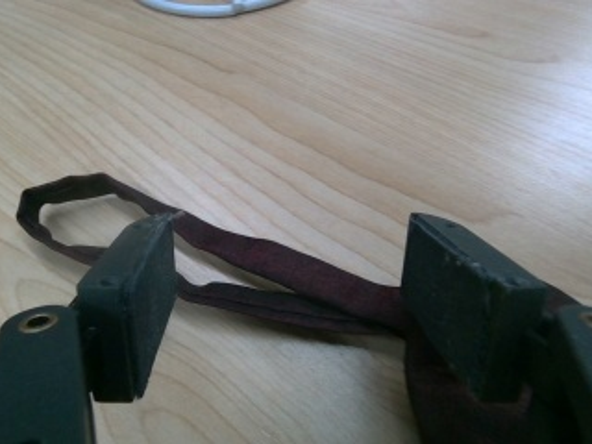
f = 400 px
How much distance separates the camera from the dark maroon fabric strap near (274,269)?
=> Estimated at 13.5 cm.
Of pixel (145,319) and pixel (565,208), which sits deeper in the scene?
=> I think pixel (565,208).
how far away is pixel (52,147) from pixel (13,82)
=> approx 5.5 cm
